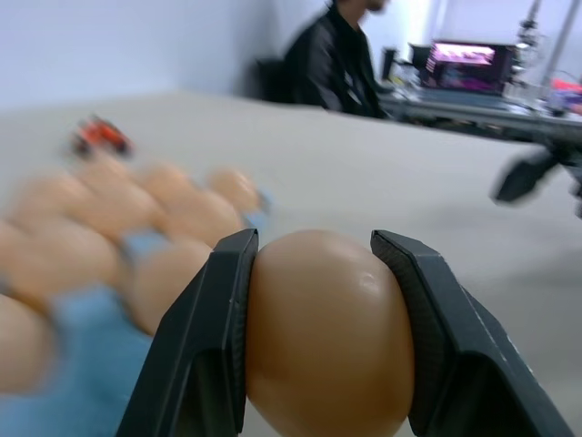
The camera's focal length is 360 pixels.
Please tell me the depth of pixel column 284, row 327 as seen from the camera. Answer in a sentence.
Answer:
Pixel column 284, row 327 has a depth from the camera of 7.1 centimetres.
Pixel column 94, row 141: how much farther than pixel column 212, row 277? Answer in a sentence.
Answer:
The range offset of pixel column 94, row 141 beyond pixel column 212, row 277 is 34.0 centimetres.
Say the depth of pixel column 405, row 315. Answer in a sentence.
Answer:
Pixel column 405, row 315 has a depth from the camera of 7.2 centimetres.
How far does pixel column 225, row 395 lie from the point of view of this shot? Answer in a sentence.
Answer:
The range from the camera to pixel column 225, row 395 is 6.2 centimetres.
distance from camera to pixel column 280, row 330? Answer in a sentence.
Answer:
Pixel column 280, row 330 appears at a camera distance of 7.1 centimetres.
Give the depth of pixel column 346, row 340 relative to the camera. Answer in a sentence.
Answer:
Judging by eye, pixel column 346, row 340 is 6.8 centimetres from the camera.
